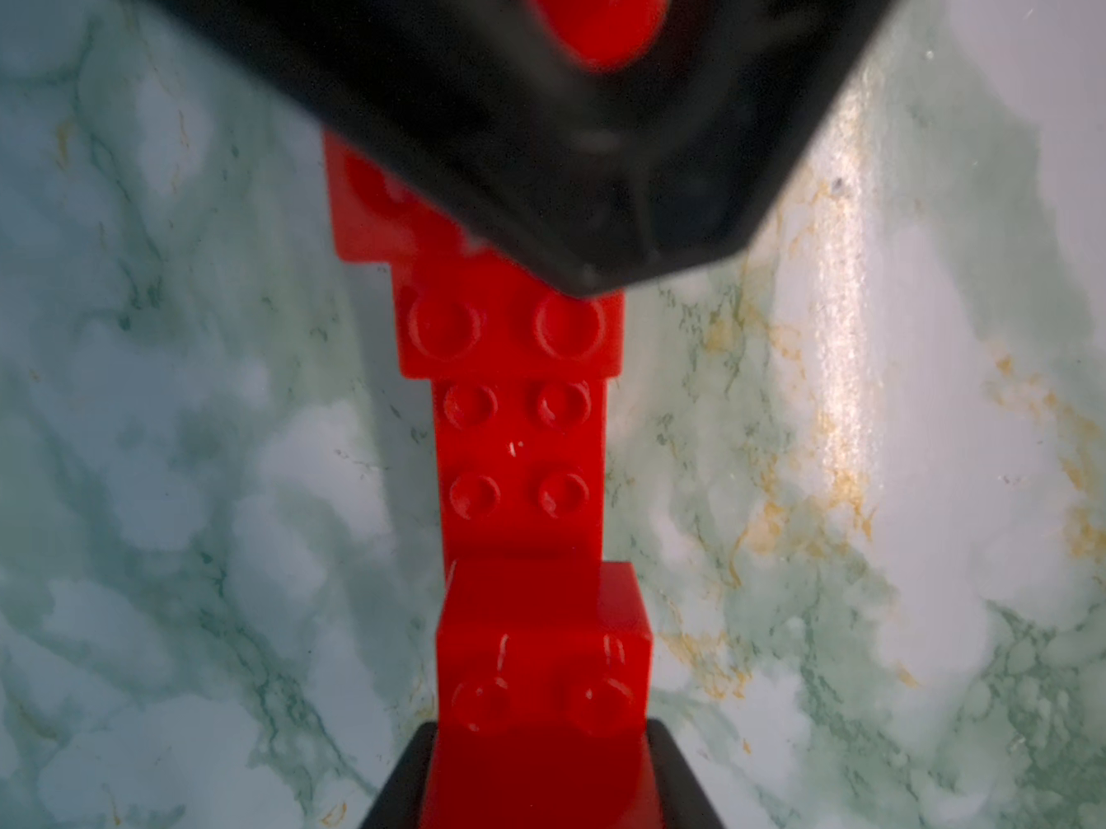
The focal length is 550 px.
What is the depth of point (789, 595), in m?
0.154
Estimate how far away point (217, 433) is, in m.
0.141
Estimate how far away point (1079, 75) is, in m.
0.116
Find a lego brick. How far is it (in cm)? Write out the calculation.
Location: (544, 634)
Endpoints: (436, 646), (651, 649)
Span in pixels = √((651 − 436)² + (649 − 646)²) = 215 px
Physical span ≈ 2.9 cm
Distance = focal length × physical span ÷ span in pixels = 550 × 2.9 ÷ 215 = 7.4 cm
